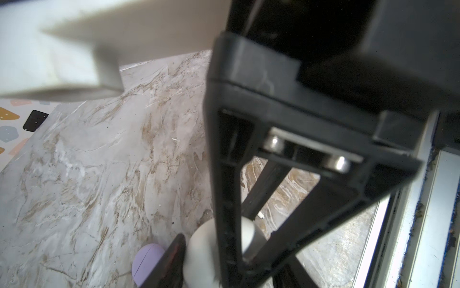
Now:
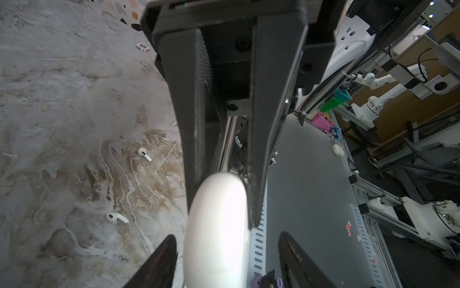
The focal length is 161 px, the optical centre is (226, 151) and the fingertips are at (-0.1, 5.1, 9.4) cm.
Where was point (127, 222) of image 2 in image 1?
[263, 217]
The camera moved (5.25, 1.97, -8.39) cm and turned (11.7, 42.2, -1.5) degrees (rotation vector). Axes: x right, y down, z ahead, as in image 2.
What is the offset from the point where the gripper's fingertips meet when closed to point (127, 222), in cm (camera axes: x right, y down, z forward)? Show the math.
Match in image 1: (263, 217)
Lens distortion: small
Corrected for the turn = (263, 217) rotated by (-11.7, -42.2, 1.5) degrees = (129, 272)
Shift in y = 272 - 222 = 50 px
Pixels from centre = 272 - 151 = 121 px
Depth = (focal length × move down - pixels from centre × move ahead) / shift = (161 × 1.97 - 121 × (-8.39)) / 50 = (317.17 - (-1015.19)) / 50 = 1332.36 / 50 = 26.6 cm
Right of the camera ≈ -16.3 cm
Down from the camera ≈ 10.9 cm
Offset = (right, down, depth) - fingertips = (-16.3, 10.9, 26.6) - (-0.1, 5.1, 9.4) = (-16.2, 5.8, 17.2) cm
Is that point where the fingertips would close? no
